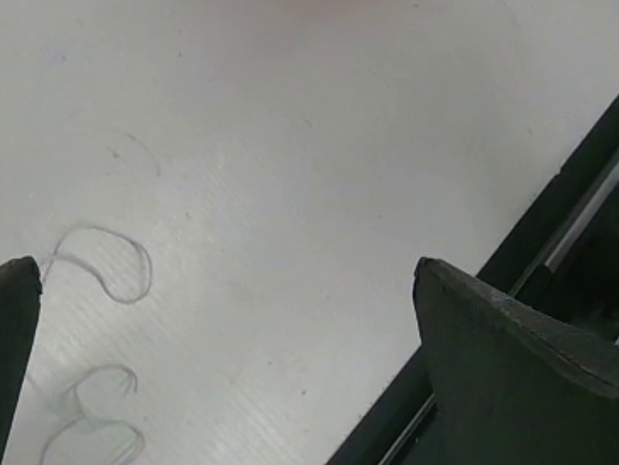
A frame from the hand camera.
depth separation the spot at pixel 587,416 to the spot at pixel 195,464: 30.4 cm
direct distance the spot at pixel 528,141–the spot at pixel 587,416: 51.6 cm
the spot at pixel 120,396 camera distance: 37.3 cm
